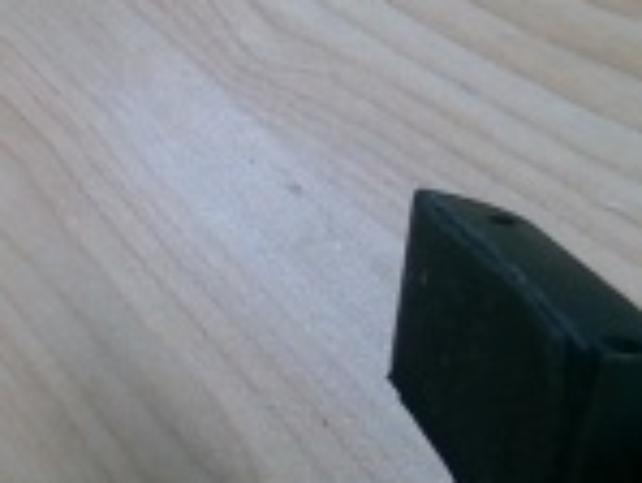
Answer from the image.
### the depth at point (x=178, y=403)?
14.5 cm

### Find the distance between point (x=2, y=153) and point (x=28, y=467).
5.8 cm

### I'm trying to figure out if point (x=441, y=364) or point (x=321, y=200) is closer to the camera. Which?
Point (x=441, y=364)

### What is the distance between the camera and point (x=260, y=114)?
17.3 cm

### Quick one: depth of point (x=579, y=23)?
19.0 cm

### How far away from the viewer does point (x=28, y=467) sit?
13.7 cm

